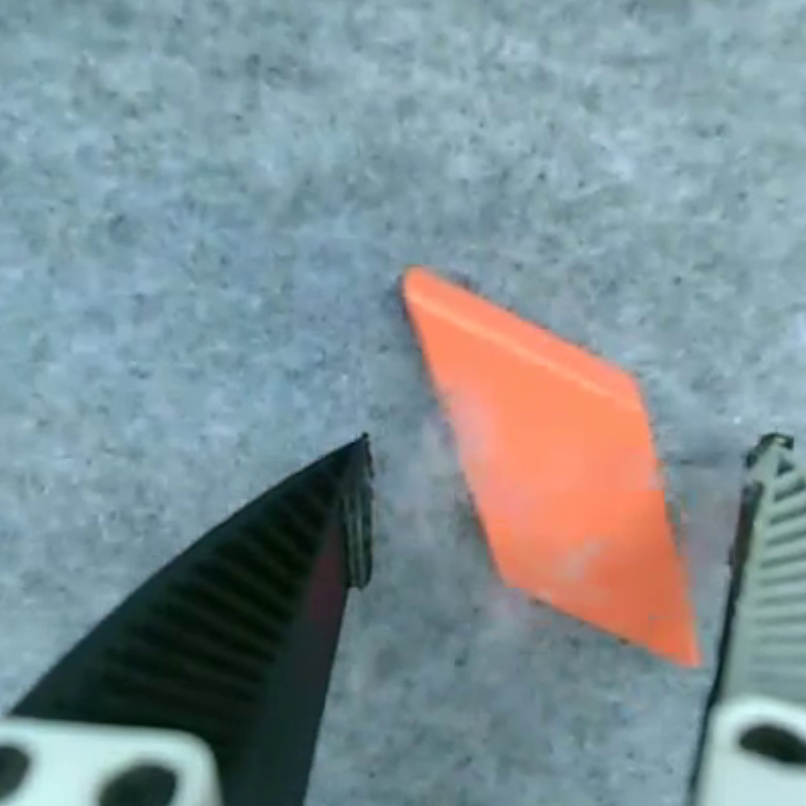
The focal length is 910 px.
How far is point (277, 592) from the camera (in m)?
0.100
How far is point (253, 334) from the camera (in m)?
0.123
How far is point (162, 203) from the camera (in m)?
0.115
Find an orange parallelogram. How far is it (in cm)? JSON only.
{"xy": [552, 461], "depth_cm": 12.1}
